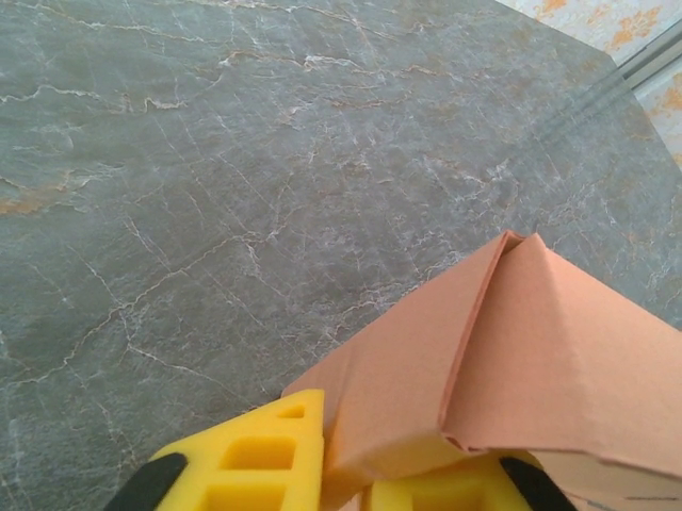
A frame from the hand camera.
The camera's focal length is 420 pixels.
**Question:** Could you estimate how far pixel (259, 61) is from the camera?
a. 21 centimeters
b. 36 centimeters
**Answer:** a

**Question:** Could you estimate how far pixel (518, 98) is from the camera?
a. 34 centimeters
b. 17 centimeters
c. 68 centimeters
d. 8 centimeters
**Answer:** a

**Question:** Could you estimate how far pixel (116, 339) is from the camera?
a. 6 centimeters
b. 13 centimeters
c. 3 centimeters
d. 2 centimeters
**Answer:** b

